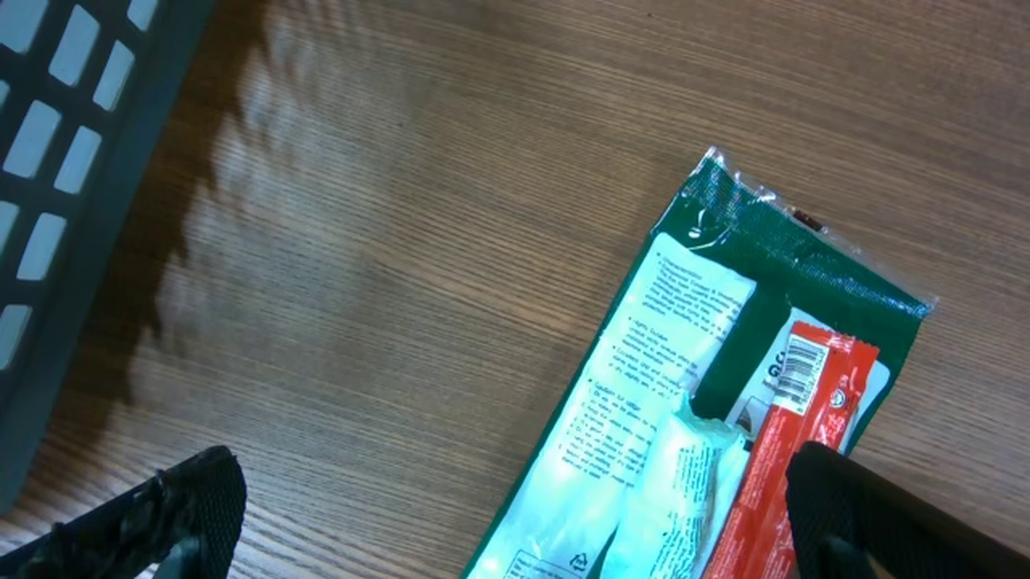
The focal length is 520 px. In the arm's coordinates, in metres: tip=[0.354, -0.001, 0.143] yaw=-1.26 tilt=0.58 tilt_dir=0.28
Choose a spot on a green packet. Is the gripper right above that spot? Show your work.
Green packet: at (742, 271)
Spot straight below the gripper: (509, 403)
Gap right in the picture ~ 0.108 m
Gap up in the picture ~ 0.063 m
Picture right, in the arm's axes = (cos(yaw), sin(yaw)) = (cos(-1.26), sin(-1.26)) = (0.306, -0.952)
Picture up, in the arm's axes = (-sin(yaw), cos(yaw)) = (0.952, 0.306)
Move = gap right * picture right + gap up * picture up = 0.108 * (0.306, -0.952) + 0.063 * (0.952, 0.306) = (0.093, -0.084) m
Target = tip + move = (0.354, -0.001) + (0.093, -0.084) = (0.447, -0.085) m
Distance to move = sqrt(0.093**2 + (-0.084)**2) = 0.125 m
Lined up (within 0.02 m)? 0.125 >= 0.02, so no
